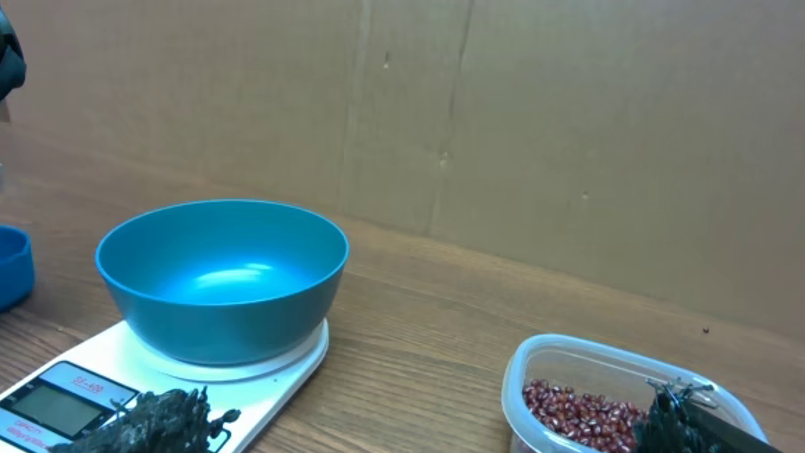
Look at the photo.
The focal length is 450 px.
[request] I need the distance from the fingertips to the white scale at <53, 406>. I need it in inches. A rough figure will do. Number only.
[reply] 12
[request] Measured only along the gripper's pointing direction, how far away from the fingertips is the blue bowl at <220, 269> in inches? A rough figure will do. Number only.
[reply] 11
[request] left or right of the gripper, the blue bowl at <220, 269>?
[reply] left
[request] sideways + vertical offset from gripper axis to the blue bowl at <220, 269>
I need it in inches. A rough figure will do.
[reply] 7 to the left and 4 down
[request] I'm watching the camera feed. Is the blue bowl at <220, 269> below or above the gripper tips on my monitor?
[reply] above
